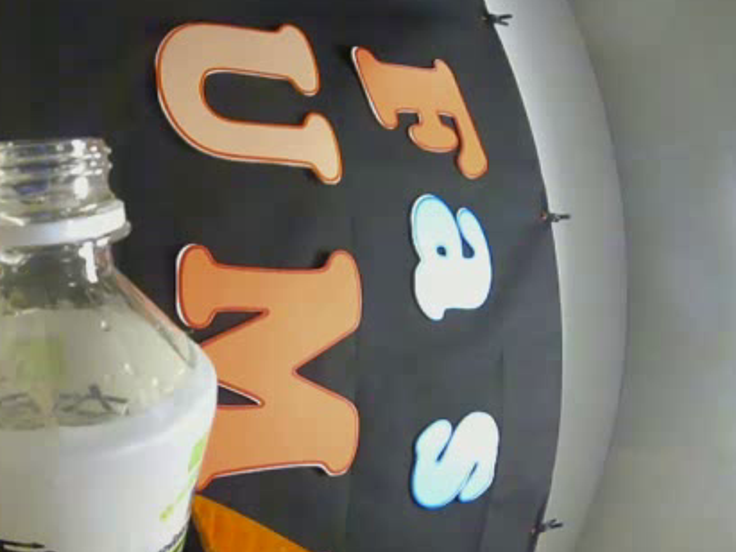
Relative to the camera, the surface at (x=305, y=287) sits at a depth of 83.6 cm.
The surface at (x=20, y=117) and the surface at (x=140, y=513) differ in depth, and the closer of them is the surface at (x=140, y=513).
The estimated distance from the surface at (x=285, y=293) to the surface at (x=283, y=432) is 21.9 cm.
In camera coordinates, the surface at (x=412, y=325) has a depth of 98.6 cm.
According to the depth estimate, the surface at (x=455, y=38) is 138.4 cm from the camera.
